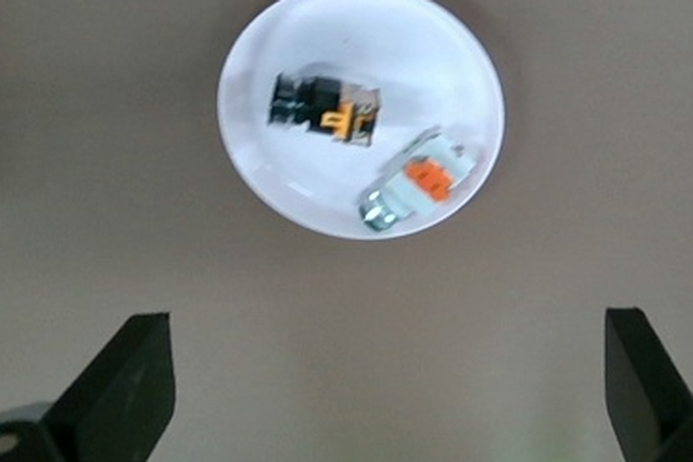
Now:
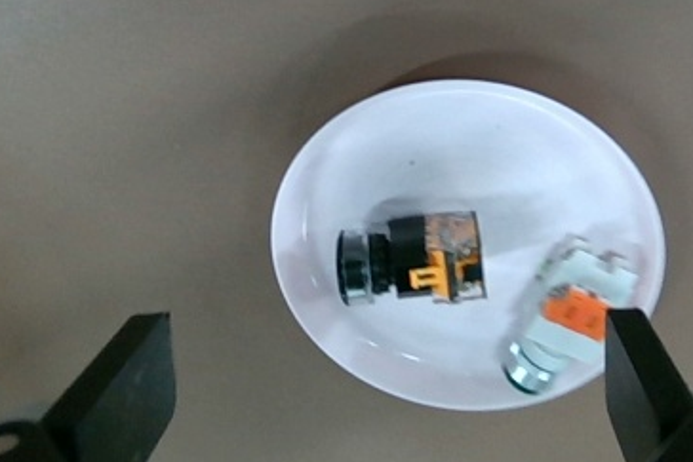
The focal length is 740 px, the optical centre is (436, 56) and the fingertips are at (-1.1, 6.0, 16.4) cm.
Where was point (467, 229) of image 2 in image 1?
[371, 97]
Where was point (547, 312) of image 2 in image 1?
[406, 172]
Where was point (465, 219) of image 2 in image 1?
[370, 92]
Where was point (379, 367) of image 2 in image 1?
[268, 186]
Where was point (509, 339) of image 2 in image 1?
[371, 189]
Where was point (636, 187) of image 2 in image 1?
[495, 105]
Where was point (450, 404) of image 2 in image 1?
[313, 225]
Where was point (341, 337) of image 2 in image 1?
[248, 156]
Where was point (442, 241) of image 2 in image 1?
[352, 99]
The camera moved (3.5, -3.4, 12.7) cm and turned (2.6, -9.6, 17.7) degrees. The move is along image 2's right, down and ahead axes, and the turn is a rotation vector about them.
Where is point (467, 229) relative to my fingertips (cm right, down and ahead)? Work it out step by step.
In image 1: (371, 97)
Lens distortion: small
Without the rotation = (371, 97) rotated by (-2.6, 9.6, -17.7) degrees = (514, 129)
Shift in y = 129 - 229 = -100 px
Pixels from centre = 129 - 56 = 73 px
Depth = (focal length * move down - pixels from centre * move ahead) / shift = (740 * (-3.4) - 73 * 12.7) / (-100) = (-2516 - 927.1) / (-100) = -3443.1 / (-100) = 34.4 cm
Right of the camera = (x - centre x) * depth / focal length = (467 - 436) * 34.4 / 740 = 1.4 cm
Down from the camera = (y - centre y) * depth / focal length = (229 - 56) * 34.4 / 740 = 8.0 cm
From the fingertips = (right, down, depth) - fingertips = (1.4, 8.0, 34.4) - (-1.1, 6.0, 16.4) = (2.5, 2.0, 18.0) cm
Between the fingers? no
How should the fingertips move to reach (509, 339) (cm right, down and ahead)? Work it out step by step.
In image 1: (371, 189)
Lens distortion: small
Without the rotation = (371, 189) rotated by (-2.6, 9.6, -17.7) degrees = (543, 219)
Shift in y = 219 - 339 = -120 px
Pixels from centre = 219 - 56 = 163 px
Depth = (focal length * move down - pixels from centre * move ahead) / shift = (740 * (-3.4) - 163 * 12.7) / (-120) = (-2516 - 2070.1) / (-120) = -4586.1 / (-120) = 38.2 cm
Right of the camera = (x - centre x) * depth / focal length = (509 - 436) * 38.2 / 740 = 3.8 cm
Down from the camera = (y - centre y) * depth / focal length = (339 - 56) * 38.2 / 740 = 14.6 cm
From the fingertips = (right, down, depth) - fingertips = (3.8, 14.6, 38.2) - (-1.1, 6.0, 16.4) = (4.9, 8.6, 21.8) cm
Between the fingers? no
